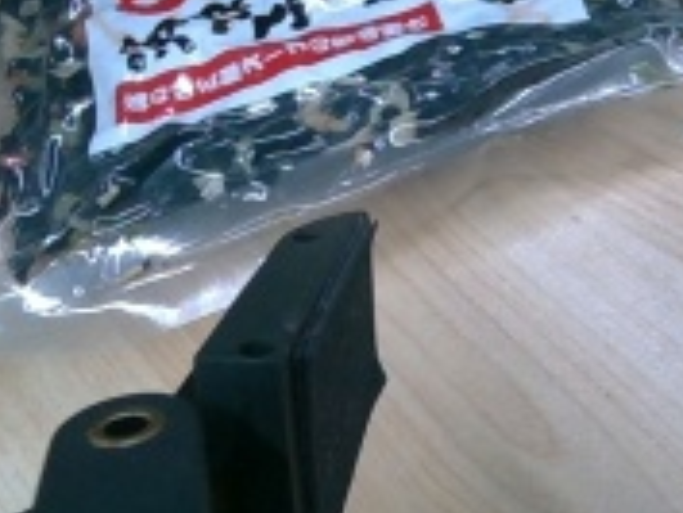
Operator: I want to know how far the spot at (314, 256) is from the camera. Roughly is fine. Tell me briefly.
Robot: Roughly 94 millimetres.
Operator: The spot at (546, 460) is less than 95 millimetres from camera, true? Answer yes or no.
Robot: No.
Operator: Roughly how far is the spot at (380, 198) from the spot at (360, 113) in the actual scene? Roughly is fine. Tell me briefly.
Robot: roughly 20 millimetres
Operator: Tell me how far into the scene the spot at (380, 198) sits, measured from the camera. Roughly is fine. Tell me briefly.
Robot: It's 192 millimetres away.
